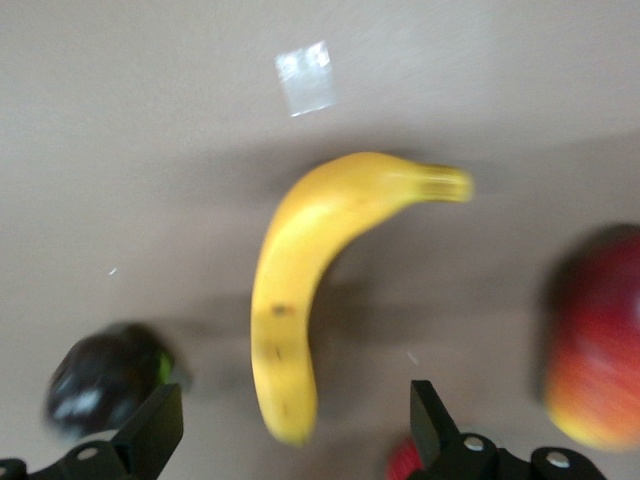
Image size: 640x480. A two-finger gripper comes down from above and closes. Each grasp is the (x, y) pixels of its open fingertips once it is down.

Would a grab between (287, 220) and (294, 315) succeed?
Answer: No

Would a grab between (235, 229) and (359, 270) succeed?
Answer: Yes

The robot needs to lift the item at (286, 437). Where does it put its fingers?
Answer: [[245, 246], [336, 293]]

